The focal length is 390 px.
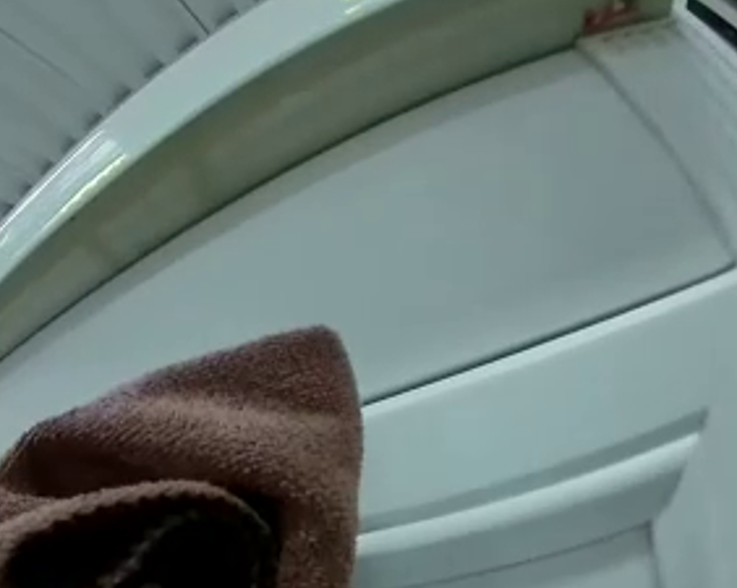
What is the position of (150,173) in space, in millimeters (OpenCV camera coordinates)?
(-80, -49, 137)

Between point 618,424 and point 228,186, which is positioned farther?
point 228,186

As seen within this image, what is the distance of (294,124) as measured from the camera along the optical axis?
143 millimetres

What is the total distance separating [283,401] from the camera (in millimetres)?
86

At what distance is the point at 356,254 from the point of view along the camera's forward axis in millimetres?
134

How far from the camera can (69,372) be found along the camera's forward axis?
0.508ft

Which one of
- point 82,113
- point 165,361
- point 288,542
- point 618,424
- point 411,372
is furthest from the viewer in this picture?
point 82,113

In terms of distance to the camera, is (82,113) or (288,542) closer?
(288,542)

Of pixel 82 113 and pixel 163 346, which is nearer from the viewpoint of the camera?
pixel 163 346

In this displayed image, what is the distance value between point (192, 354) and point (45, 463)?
7.0 cm

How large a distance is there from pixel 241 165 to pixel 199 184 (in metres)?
0.018

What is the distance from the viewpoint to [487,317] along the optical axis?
0.115m

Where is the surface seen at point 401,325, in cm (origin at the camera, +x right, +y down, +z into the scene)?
(1.0, 0.9, 12.1)

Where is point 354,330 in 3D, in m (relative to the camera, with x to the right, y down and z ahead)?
(-0.004, 0.011, 0.124)

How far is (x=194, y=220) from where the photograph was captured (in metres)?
0.161

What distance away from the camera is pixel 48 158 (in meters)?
2.148

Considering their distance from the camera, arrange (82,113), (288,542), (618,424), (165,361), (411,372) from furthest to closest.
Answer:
(82,113)
(165,361)
(411,372)
(618,424)
(288,542)

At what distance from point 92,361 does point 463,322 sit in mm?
159

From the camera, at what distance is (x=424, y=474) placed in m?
0.098

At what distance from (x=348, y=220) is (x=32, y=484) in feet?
0.417

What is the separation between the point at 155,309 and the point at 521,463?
146mm

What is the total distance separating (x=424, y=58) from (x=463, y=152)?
1.42 inches

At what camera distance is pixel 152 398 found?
0.081 meters
